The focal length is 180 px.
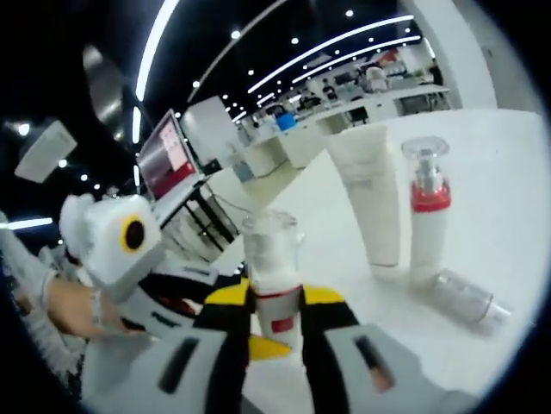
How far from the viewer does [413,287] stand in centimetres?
15.5

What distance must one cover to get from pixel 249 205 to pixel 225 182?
16.89 inches

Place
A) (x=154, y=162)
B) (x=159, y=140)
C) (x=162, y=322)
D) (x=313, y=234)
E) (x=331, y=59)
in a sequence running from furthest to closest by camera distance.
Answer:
1. (x=331, y=59)
2. (x=154, y=162)
3. (x=159, y=140)
4. (x=313, y=234)
5. (x=162, y=322)

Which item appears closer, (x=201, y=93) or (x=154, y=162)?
(x=154, y=162)

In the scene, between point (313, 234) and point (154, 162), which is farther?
point (154, 162)

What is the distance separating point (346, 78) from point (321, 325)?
5169 millimetres

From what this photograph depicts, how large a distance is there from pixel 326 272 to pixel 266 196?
8.556 ft

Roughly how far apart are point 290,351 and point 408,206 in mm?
304

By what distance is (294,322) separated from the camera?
100 mm

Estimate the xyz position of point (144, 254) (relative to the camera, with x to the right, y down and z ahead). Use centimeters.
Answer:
(-10.4, 3.8, 11.0)

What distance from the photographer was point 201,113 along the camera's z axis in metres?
3.715

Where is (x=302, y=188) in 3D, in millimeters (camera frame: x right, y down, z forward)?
(83, -54, 559)

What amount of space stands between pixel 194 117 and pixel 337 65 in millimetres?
3914

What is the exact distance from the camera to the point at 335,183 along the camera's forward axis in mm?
482

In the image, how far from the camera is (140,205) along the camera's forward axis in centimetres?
10.9

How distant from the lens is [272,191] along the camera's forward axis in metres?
2.911

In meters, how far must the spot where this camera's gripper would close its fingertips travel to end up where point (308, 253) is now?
0.193

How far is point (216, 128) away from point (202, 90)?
3.654 ft

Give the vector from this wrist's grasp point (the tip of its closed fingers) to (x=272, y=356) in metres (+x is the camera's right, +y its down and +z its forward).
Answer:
(-0.014, 0.045, -0.038)

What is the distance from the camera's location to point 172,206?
1.328ft

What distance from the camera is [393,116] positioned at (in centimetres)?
164.5

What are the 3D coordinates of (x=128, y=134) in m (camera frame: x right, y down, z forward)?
(-3.146, -1.528, 2.659)

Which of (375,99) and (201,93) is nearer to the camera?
(375,99)

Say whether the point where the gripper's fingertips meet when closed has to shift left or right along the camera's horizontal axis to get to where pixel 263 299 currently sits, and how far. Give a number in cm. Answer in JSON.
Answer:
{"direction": "left", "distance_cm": 1.9}

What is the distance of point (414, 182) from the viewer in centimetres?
11.3

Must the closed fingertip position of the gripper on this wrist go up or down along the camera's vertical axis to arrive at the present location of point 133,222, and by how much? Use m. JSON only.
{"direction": "up", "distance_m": 0.044}

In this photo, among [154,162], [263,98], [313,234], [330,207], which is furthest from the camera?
[263,98]
